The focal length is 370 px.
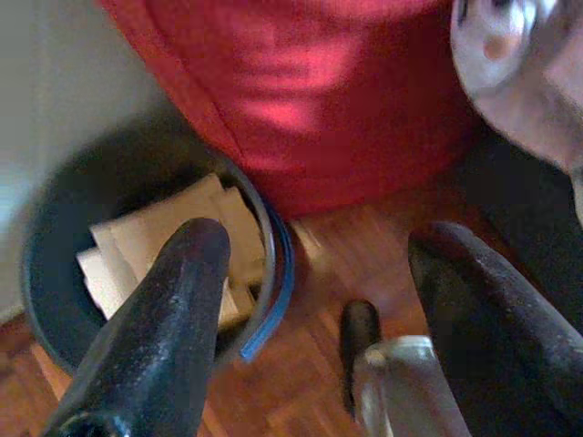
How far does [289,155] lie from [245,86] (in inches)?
5.07

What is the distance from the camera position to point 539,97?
291mm

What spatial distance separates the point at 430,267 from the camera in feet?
0.295

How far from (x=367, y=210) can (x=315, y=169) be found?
26.0cm

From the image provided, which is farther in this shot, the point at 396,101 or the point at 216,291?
the point at 396,101

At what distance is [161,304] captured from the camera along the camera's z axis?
0.063 m

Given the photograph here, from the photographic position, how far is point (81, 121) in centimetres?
39.4

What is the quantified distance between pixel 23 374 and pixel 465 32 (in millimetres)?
858

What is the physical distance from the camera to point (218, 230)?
94 mm

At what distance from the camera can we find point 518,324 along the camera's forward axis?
0.061 m

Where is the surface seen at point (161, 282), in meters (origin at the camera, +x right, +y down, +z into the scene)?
(-0.024, 0.012, 0.068)

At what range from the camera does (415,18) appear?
25.4 cm

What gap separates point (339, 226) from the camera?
0.665 m

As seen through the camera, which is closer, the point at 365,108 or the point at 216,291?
the point at 216,291

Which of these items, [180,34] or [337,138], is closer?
[180,34]

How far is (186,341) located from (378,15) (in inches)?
9.24

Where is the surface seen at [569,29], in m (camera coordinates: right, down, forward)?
(0.199, -0.134, 0.256)
